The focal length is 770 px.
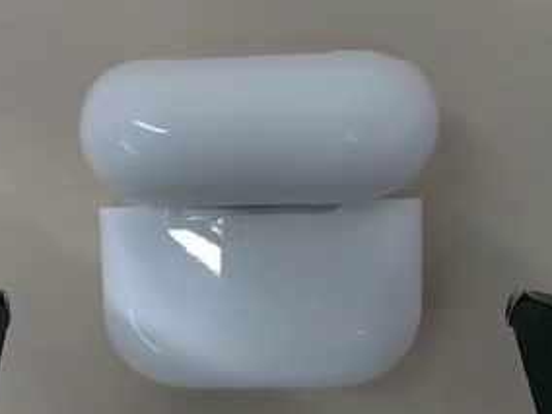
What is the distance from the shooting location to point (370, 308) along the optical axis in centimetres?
11.0

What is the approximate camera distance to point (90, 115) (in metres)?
0.097

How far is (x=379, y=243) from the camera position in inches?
4.33

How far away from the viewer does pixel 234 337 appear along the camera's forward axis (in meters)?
0.108

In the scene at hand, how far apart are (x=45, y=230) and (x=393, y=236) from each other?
5.2 cm

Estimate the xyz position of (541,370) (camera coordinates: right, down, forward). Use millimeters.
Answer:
(32, 20, 96)

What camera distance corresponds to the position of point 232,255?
0.108 meters

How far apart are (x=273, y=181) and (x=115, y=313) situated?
31 millimetres

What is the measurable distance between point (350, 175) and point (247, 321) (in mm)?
26

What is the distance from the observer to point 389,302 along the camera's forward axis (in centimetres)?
11.1

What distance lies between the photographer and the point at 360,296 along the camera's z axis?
0.361ft

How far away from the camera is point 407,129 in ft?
0.320

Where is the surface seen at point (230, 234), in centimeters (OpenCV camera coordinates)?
(-0.6, 0.4, 10.8)

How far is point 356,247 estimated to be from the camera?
10.9 cm

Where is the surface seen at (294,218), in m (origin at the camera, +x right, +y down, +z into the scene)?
(0.002, 0.002, 0.108)

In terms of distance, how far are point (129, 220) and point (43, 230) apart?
0.017 m
